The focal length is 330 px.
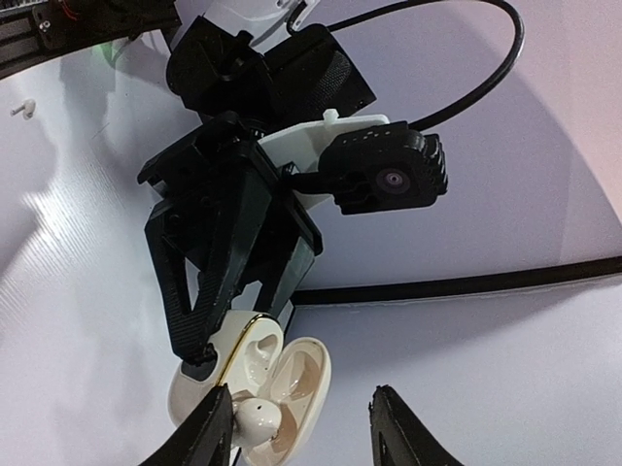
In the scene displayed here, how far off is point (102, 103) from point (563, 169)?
31.52 inches

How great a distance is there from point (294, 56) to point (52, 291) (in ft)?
1.137

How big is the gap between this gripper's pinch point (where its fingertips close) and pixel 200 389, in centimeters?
3.4

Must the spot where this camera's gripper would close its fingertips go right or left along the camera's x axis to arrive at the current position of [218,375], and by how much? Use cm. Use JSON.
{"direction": "left", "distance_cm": 2.7}

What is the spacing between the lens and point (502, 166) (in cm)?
54.5

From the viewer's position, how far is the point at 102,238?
1.233 feet

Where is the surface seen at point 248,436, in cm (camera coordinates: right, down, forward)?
(-1.6, 6.1, 8.6)

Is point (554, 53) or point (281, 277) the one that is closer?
point (281, 277)

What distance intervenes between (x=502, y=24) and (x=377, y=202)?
500 mm

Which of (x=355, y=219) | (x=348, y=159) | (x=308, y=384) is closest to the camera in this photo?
(x=308, y=384)

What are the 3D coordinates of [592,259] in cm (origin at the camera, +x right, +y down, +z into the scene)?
(70.6, 6.4, 59.5)

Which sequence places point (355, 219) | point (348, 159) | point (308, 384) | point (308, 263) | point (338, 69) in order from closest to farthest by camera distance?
point (308, 384) < point (348, 159) < point (308, 263) < point (338, 69) < point (355, 219)

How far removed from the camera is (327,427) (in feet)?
1.870

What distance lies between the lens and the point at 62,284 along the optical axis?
0.314 metres

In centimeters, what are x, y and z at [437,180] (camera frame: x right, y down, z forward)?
(5.6, -2.2, 13.0)

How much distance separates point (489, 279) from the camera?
702 millimetres

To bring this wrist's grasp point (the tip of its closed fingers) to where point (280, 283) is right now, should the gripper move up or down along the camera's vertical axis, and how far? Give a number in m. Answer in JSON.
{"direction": "up", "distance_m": 0.029}

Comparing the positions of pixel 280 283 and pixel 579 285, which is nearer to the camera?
pixel 280 283

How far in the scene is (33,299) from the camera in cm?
27.5

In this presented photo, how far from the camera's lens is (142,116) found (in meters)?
0.453

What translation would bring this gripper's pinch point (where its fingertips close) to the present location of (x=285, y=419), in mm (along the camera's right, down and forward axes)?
(-6, 13, 10)

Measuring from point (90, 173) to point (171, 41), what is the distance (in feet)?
1.090

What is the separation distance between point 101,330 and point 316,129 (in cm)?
36.8

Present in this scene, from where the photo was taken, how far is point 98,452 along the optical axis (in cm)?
29.9

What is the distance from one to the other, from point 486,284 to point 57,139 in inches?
33.86

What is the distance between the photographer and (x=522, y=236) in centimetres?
61.9

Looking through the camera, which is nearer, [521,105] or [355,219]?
[521,105]
